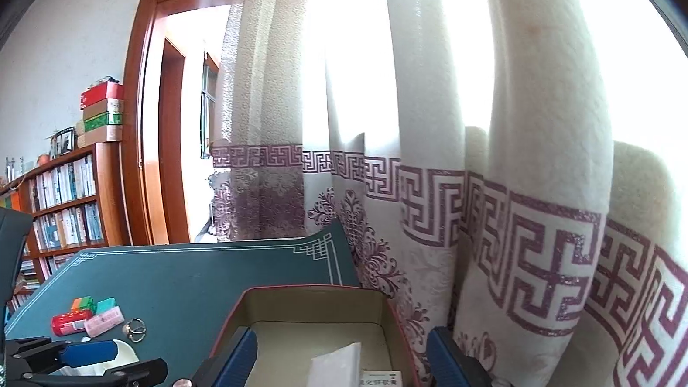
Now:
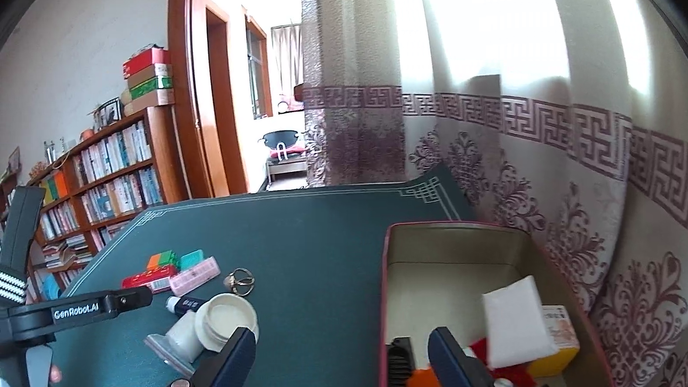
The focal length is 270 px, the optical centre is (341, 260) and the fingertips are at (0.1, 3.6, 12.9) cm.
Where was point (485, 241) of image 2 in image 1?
[341, 302]
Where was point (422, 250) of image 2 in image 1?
[280, 311]
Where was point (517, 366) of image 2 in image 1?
out of view
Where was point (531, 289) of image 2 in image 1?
[352, 356]
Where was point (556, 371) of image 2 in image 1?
out of view
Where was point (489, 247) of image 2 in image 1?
[347, 308]
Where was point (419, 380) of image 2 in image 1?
out of view
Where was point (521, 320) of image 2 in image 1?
[332, 386]
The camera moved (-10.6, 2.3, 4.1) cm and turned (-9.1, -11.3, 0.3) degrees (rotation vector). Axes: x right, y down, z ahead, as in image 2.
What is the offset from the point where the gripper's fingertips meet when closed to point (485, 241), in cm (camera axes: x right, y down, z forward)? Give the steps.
Match in image 1: (341, 302)
Lens distortion: too large to triangulate
Depth ≈ 29.6 cm
Right of the camera ≈ 17.7 cm
Down from the camera ≈ -2.3 cm
Offset = (right, down, depth) − fingertips = (17.7, -2.3, 29.6) − (0.1, 3.6, 12.9) = (17.6, -5.9, 16.7) cm
Between the fingers? no
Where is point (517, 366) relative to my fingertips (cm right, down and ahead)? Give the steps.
Match in image 1: out of view, so can't triangulate
Depth ≈ 16.6 cm
Right of the camera ≈ 13.8 cm
Down from the camera ≈ 8.3 cm
Offset = (right, down, depth) − fingertips = (13.8, 8.3, 16.6) − (0.1, 3.6, 12.9) = (13.7, 4.7, 3.7) cm
Between the fingers? no
